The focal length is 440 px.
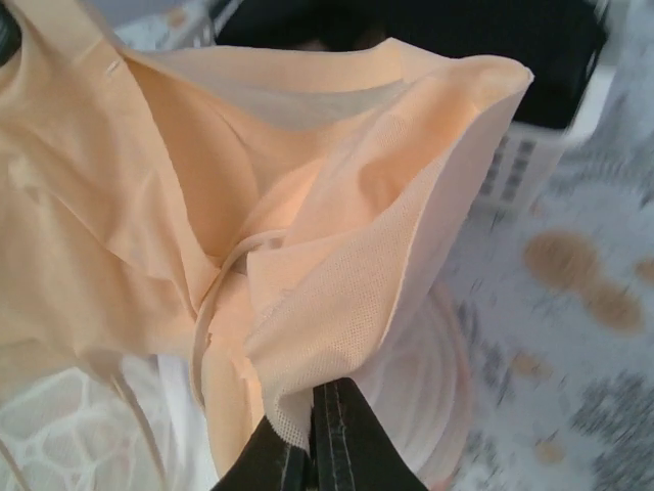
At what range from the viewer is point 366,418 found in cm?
7.2

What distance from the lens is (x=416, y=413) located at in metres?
0.25

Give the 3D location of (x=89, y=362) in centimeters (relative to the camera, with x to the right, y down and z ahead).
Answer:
(-10.4, 5.1, 18.7)

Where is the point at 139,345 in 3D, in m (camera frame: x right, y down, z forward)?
(-0.081, 0.043, 0.185)

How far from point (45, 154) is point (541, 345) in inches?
10.59

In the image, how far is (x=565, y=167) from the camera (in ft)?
1.08

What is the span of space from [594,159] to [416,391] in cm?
22.2

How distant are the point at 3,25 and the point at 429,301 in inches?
9.85

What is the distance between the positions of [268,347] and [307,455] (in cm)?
2.4

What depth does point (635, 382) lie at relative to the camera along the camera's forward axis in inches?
9.78

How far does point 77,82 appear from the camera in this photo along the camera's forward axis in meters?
0.14

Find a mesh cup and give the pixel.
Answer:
(61, 440)

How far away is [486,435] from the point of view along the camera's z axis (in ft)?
0.80

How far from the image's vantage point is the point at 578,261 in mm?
290

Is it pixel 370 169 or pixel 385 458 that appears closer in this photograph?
pixel 385 458

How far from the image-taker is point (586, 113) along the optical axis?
24.3 centimetres

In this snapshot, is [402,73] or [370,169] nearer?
[370,169]

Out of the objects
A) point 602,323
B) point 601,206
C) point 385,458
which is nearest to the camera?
point 385,458
